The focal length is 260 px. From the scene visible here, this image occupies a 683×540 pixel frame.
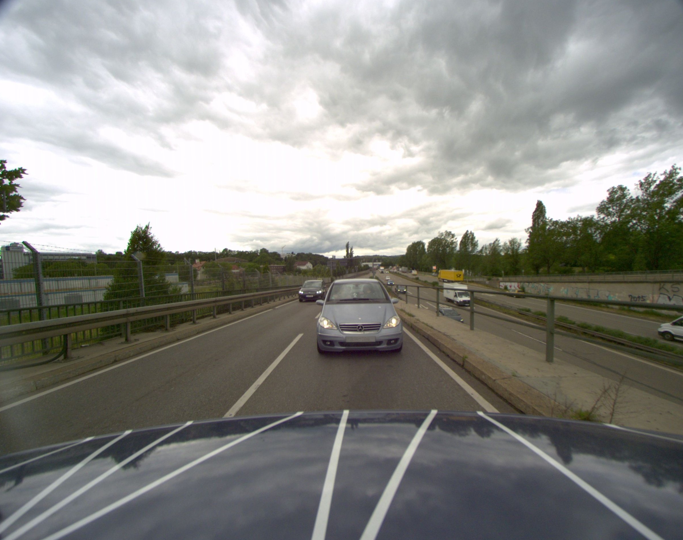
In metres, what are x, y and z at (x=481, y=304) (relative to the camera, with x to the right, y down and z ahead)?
(20.79, 5.17, 38.17)

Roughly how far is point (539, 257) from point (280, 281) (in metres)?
58.2

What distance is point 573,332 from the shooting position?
22461 mm

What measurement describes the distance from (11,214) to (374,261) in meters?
64.7

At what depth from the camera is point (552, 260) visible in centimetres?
5885

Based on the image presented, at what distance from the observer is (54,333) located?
463 centimetres

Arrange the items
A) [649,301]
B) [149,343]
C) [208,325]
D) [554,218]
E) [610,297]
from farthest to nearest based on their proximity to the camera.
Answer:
[554,218] > [610,297] > [649,301] > [208,325] > [149,343]

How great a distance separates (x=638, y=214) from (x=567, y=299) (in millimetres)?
17084

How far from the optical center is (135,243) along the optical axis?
1097 centimetres

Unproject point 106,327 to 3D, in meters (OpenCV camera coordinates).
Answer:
(-5.08, 1.25, 5.67)

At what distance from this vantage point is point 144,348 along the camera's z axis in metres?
6.27

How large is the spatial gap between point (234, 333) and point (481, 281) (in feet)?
248

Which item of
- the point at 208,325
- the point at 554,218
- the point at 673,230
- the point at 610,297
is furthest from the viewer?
the point at 554,218

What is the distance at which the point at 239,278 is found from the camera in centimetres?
1473

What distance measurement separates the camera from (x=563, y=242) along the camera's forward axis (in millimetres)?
48062

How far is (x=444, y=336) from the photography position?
6.36 metres

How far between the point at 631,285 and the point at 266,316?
143 feet

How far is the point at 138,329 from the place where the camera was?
7.58 meters

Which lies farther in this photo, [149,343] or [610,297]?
[610,297]

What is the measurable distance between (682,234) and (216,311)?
2424 inches

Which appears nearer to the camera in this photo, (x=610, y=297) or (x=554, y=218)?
(x=610, y=297)

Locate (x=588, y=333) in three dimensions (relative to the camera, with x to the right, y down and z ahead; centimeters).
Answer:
(2067, 535, 2124)

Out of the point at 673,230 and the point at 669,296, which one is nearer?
the point at 669,296
